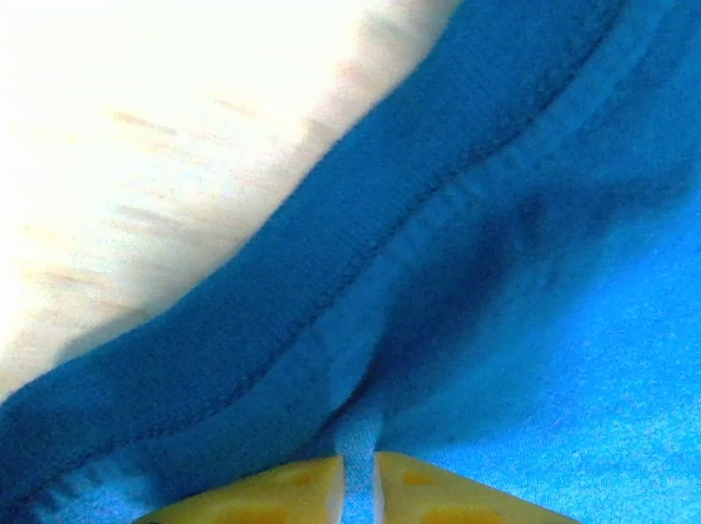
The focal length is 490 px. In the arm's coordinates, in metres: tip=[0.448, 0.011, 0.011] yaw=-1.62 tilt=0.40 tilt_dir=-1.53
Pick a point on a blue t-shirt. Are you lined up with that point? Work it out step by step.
Blue t-shirt: at (496, 292)
Spot straight below the gripper: (355, 477)
Error right in the picture: about 0.027 m
Error up in the picture: about 0.033 m
Picture right, in the arm's axes = (cos(yaw), sin(yaw)) = (cos(-1.62), sin(-1.62)) = (-0.049, -0.999)
Picture up, in the arm's axes = (-sin(yaw), cos(yaw)) = (0.999, -0.049)
Move = error right * picture right + error up * picture up = 0.027 * (-0.049, -0.999) + 0.033 * (0.999, -0.049) = (0.032, -0.029) m
Goal = tip + move = (0.448, 0.011) + (0.032, -0.029) = (0.480, -0.018) m
Length of the move = sqrt(0.032^2 + (-0.029)^2) = 0.043 m
Lined up (within 0.02 m)? 0.043 >= 0.02, so no
